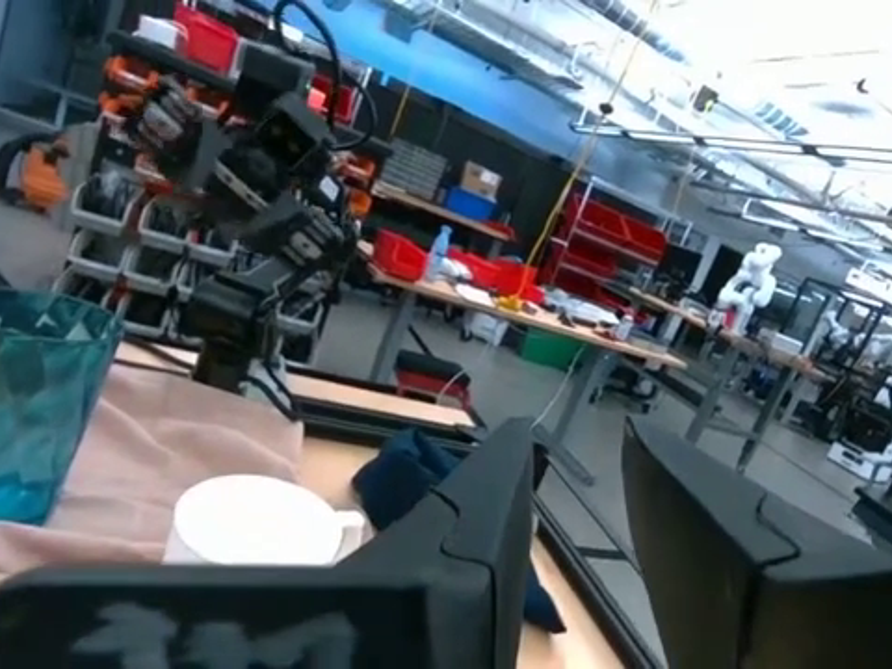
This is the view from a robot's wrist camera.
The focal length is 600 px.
Input: If one sentence says the white mug is not left of centre and another says the white mug is not right of centre, which sentence is wrong, the second or the first?
Options: the first | the second
Output: the first
Input: If a waterline drawn on the image rose steadily from its bottom edge, which of the teal ribbed tumbler or the white mug would it reach last?
Options: the teal ribbed tumbler | the white mug
Output: the teal ribbed tumbler
Input: If this photo were cut into a left photo and a right photo, which one, right or left, would the teal ribbed tumbler mostly fit into?
Options: left | right
Output: left
Input: Seen from the camera, in which direction would pushing the teal ribbed tumbler sideways never bring it nearer to the white mug: left or right?
Options: left | right
Output: left
